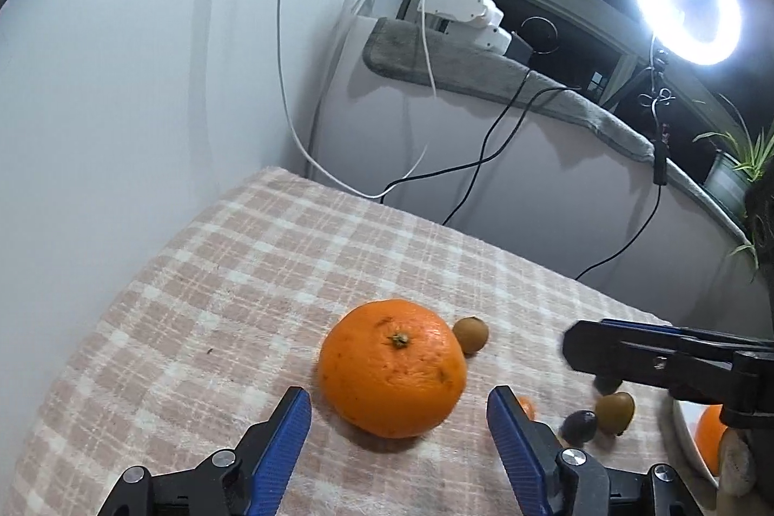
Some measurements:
(1) Along the camera's depth axis, is the small tan-brown round fruit @ x=471, y=333 farther or closer than the large orange @ x=390, y=370?
[A] closer
[B] farther
Solution: [B]
(2) is the large orange @ x=390, y=370 too wide for a gripper opening of 30 mm?
[A] No
[B] Yes
Solution: [B]
